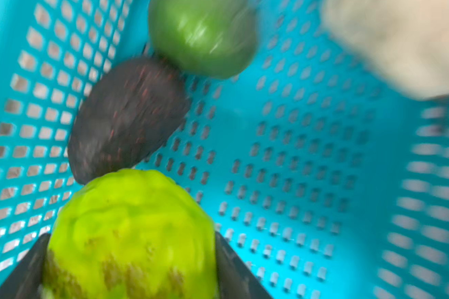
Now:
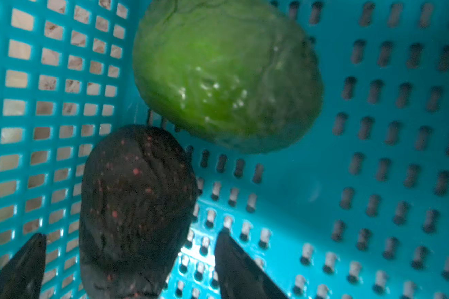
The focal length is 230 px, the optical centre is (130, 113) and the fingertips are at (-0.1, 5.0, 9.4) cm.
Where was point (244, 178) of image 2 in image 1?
[202, 115]
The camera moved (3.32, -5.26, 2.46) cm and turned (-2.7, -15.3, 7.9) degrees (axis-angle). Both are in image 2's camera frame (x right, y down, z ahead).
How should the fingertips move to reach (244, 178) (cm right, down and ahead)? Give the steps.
Match in image 1: (202, 115)
Lens distortion: small
Without the rotation = (202, 115) rotated by (2.7, 15.3, -7.9) degrees = (276, 88)
Shift in y = 88 - 178 = -90 px
Pixels from centre = 88 - 113 = -25 px
Depth = (focal length × move down - pixels from centre × move ahead) / shift = (230 × (-5.26) - (-25) × 2.46) / (-90) = (-1209.8 - (-61.5)) / (-90) = -1148.3 / (-90) = 12.8 cm
Right of the camera ≈ 6.4 cm
Down from the camera ≈ 3.4 cm
From the fingertips = (right, down, depth) - fingertips = (6.4, 3.4, 12.8) - (-0.1, 5.0, 9.4) = (6.5, -1.6, 3.4) cm
Would closing now pinch that exact spot? no
